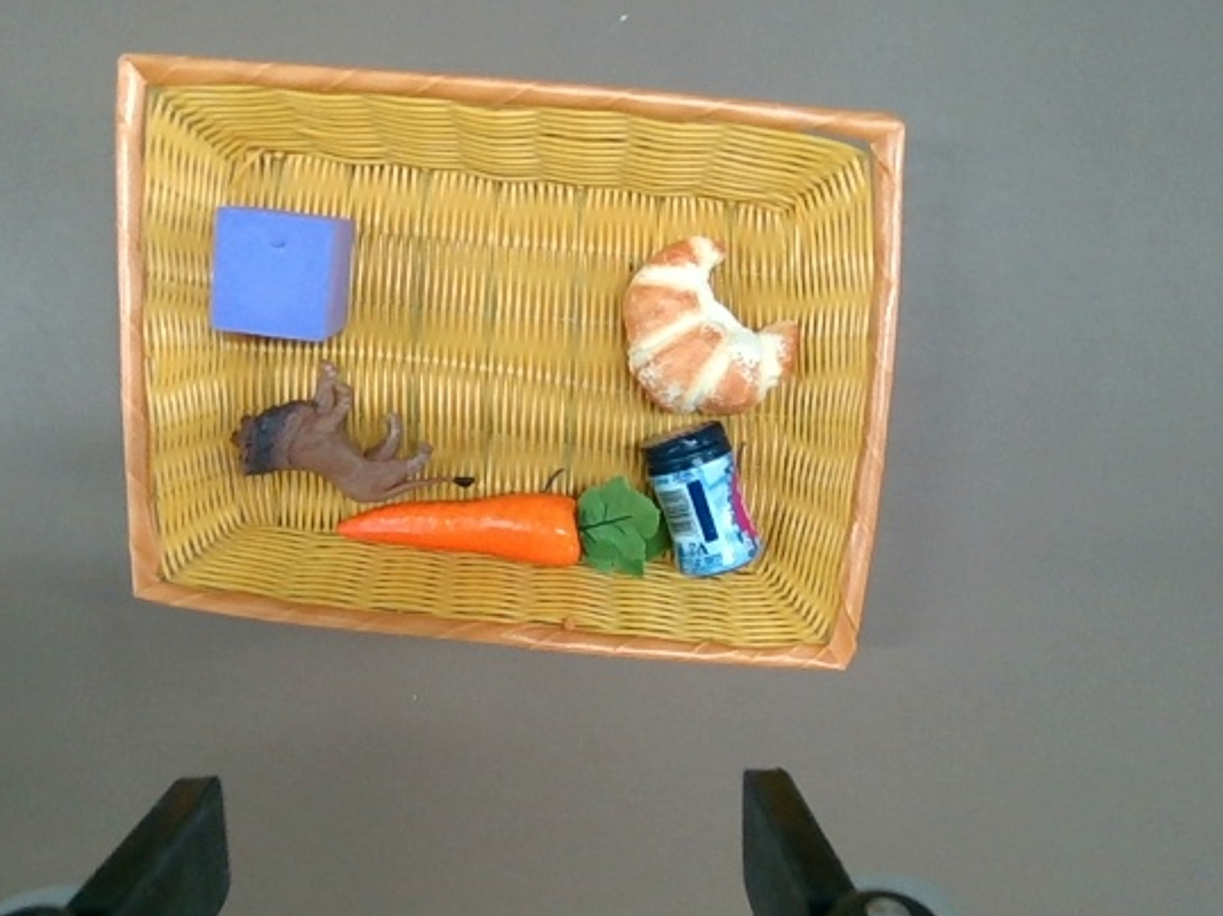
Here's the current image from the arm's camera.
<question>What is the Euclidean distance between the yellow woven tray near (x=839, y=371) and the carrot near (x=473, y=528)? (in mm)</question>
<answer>Close to 217 mm.</answer>
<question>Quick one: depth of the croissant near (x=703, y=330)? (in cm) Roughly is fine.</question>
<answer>It's about 46 cm away.</answer>
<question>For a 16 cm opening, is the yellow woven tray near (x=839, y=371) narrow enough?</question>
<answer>no</answer>
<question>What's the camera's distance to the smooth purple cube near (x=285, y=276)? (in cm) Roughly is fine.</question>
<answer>Roughly 45 cm.</answer>
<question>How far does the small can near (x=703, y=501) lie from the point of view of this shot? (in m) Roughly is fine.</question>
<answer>Roughly 0.48 m from the viewpoint.</answer>
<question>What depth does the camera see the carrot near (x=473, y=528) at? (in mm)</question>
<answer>Estimated at 497 mm.</answer>
